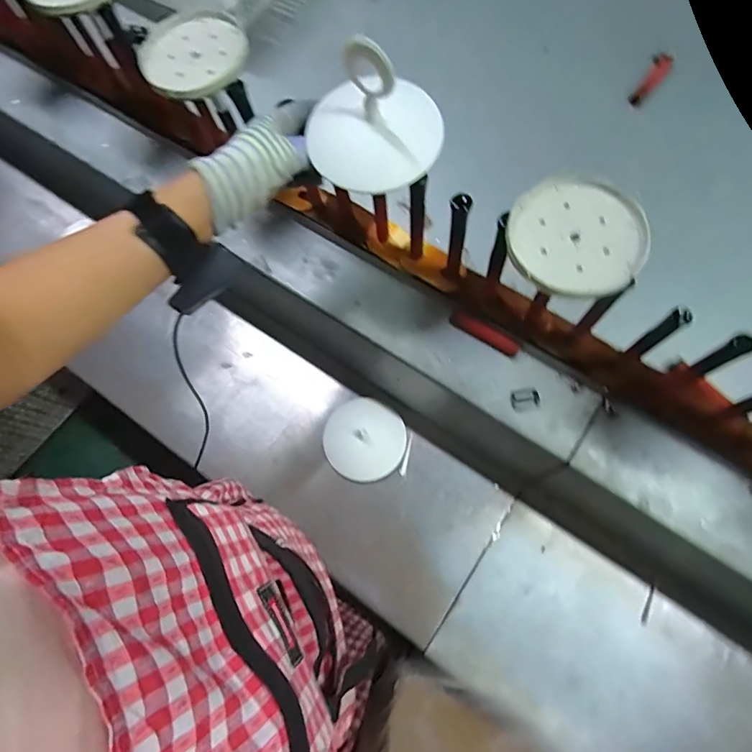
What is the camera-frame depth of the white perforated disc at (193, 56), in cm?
48.7
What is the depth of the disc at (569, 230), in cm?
38.6
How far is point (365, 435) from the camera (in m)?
0.69
